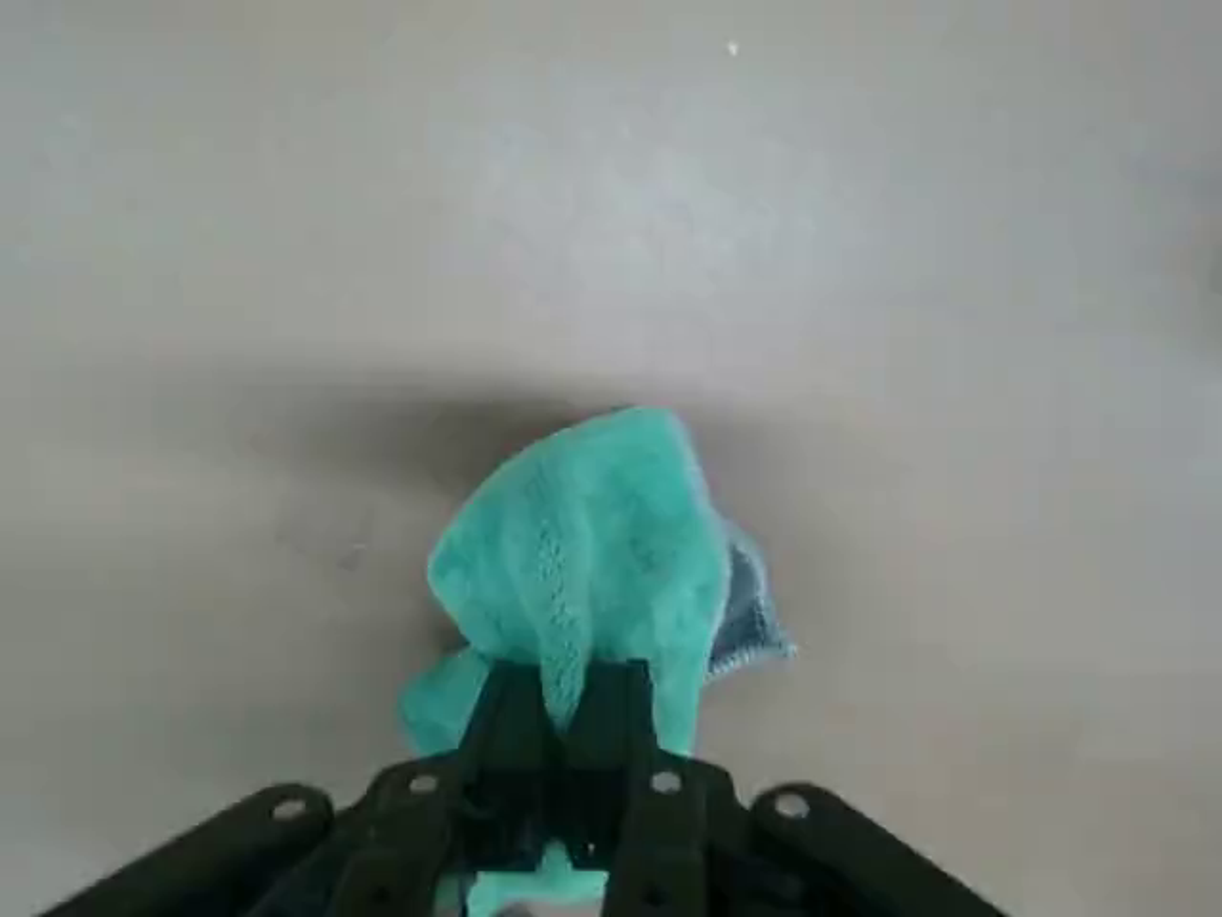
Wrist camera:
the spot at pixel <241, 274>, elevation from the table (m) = 0.000
